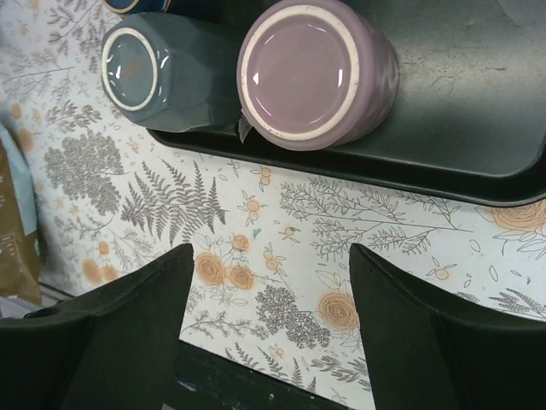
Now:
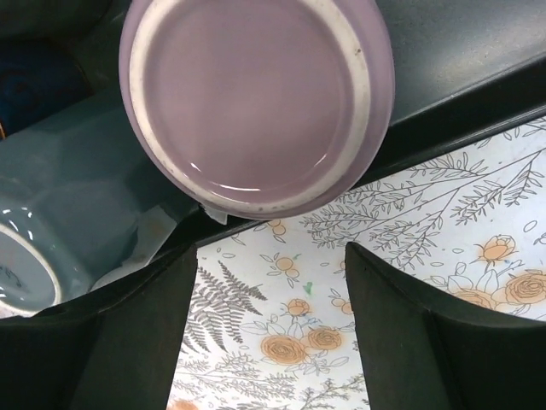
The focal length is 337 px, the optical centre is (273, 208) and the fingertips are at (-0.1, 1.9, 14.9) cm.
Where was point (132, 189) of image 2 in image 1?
[213, 83]
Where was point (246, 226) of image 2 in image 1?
[249, 159]
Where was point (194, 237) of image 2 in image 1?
[212, 147]
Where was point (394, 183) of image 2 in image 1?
[349, 194]
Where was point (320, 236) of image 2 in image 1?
[286, 201]
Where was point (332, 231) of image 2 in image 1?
[295, 202]
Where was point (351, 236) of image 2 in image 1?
[304, 213]
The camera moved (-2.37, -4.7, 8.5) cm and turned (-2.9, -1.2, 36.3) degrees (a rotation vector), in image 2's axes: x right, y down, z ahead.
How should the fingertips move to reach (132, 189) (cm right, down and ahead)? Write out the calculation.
Same point in image 1: (213, 83)
Lens distortion: small
Corrected for the turn = (213, 83) rotated by (2.9, 1.2, -36.3) degrees = (151, 124)
Disparity in y = 124 - 189 = -65 px
Pixels from centre = 124 - 208 = -84 px
Depth = (focal length · move down - pixels from centre · move ahead) / disparity = (337 · (-4.7) - (-84) · 8.5) / (-65) = (-1583.9 - (-714)) / (-65) = -869.9 / (-65) = 13.4 cm
Right of the camera = (x - centre x) · depth / focal length = (132 - 273) · 13.4 / 337 = -5.6 cm
Down from the camera = (y - centre y) · depth / focal length = (189 - 208) · 13.4 / 337 = -0.8 cm
Offset = (right, down, depth) - fingertips = (-5.6, -0.8, 13.4) - (-0.1, 1.9, 14.9) = (-5.5, -2.7, -1.5) cm
If I closed now, would that point be between the fingertips? no
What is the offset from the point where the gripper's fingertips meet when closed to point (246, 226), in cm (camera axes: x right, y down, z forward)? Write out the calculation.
Same point in image 1: (249, 159)
Lens distortion: small
Corrected for the turn = (249, 159) rotated by (2.9, 1.2, -36.3) degrees = (226, 164)
Disparity in y = 164 - 226 = -62 px
Pixels from centre = 164 - 208 = -44 px
Depth = (focal length · move down - pixels from centre · move ahead) / disparity = (337 · (-4.7) - (-44) · 8.5) / (-62) = (-1583.9 - (-374)) / (-62) = -1209.9 / (-62) = 19.5 cm
Right of the camera = (x - centre x) · depth / focal length = (246 - 273) · 19.5 / 337 = -1.6 cm
Down from the camera = (y - centre y) · depth / focal length = (226 - 208) · 19.5 / 337 = 1.0 cm
Offset = (right, down, depth) - fingertips = (-1.6, 1.0, 19.5) - (-0.1, 1.9, 14.9) = (-1.5, -0.9, 4.6) cm
If I closed now, would that point be between the fingertips? no
